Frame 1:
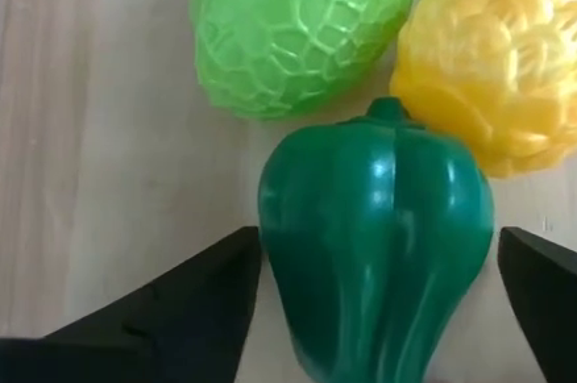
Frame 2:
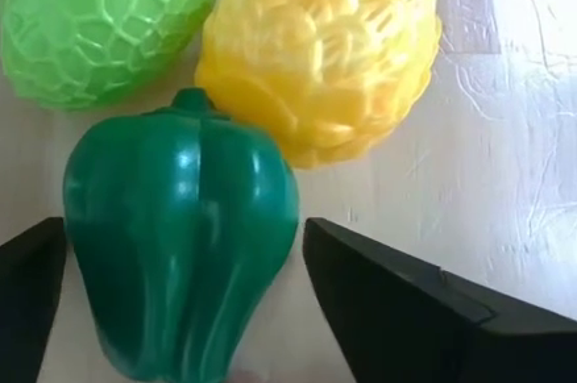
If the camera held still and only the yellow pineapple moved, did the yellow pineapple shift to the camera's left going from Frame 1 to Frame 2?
yes
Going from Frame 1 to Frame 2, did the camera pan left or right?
right
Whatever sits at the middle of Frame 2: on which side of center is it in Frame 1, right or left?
right
